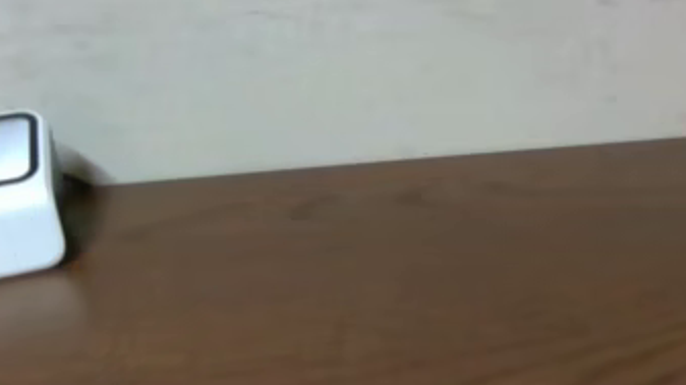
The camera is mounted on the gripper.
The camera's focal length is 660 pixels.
* **farther target (the surface at (585,53), the surface at (218,359)):** surface at (585,53)
* **farther target (the surface at (312,31), the surface at (220,357)):** surface at (312,31)
* **farther target (the surface at (467,62), the surface at (619,253)):** surface at (467,62)
* **real distance the surface at (220,357) to the surface at (619,253) (centimetres):** 27.1
* **range to the surface at (499,68) (centimetres):** 57.9
* **d(the surface at (312,31), the surface at (585,53)) (centimetres):** 23.4
